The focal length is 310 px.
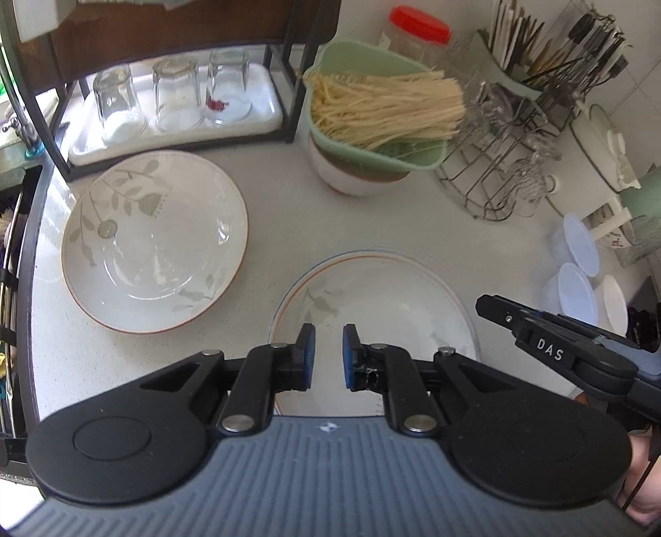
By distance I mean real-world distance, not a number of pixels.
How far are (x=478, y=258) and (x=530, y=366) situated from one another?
6.41 inches

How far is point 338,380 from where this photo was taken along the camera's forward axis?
0.258 meters

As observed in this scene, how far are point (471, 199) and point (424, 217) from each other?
0.344 ft

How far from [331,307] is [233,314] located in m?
0.088

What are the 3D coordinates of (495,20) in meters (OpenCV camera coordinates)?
(0.255, -0.372, 0.317)

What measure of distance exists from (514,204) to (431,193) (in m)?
0.172

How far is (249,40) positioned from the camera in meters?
0.285

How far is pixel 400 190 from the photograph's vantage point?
381 millimetres

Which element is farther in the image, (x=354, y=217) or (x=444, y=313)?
(x=354, y=217)

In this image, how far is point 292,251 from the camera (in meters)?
0.306

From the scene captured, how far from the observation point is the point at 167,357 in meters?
0.231

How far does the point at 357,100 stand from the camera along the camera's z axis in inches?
9.89

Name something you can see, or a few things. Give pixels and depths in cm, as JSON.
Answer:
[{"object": "white leaf-pattern plate", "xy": [380, 298], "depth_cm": 29.6}, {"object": "white bowl", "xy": [351, 177], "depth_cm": 28.0}]

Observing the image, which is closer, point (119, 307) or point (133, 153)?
point (119, 307)

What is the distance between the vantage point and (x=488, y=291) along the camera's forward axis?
35.4 centimetres

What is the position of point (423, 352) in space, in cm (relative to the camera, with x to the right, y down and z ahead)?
(9.2, 9.1, 28.9)

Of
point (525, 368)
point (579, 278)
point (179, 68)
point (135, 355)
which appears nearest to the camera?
point (135, 355)

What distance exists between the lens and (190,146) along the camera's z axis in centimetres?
31.2
